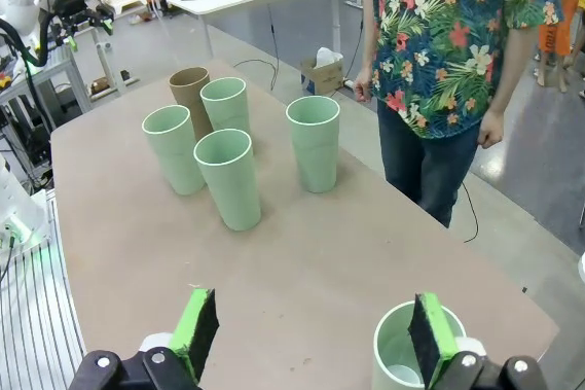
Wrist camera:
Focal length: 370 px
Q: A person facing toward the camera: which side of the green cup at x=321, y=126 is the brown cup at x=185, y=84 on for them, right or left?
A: right
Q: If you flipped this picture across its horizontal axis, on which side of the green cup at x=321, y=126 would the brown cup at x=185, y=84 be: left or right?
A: left
